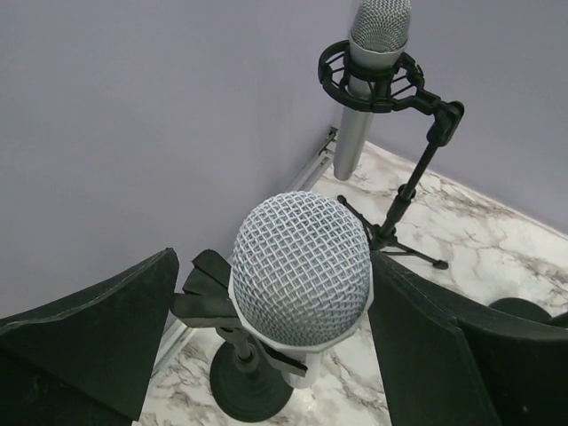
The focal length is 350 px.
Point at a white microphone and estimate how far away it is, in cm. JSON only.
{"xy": [300, 283], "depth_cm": 11.4}
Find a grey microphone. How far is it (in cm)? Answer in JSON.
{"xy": [379, 28], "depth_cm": 26.8}
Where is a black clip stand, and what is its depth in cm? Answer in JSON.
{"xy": [448, 113], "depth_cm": 28.7}
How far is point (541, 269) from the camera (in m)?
0.537
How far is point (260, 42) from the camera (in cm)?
35.5
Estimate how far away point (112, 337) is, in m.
0.094
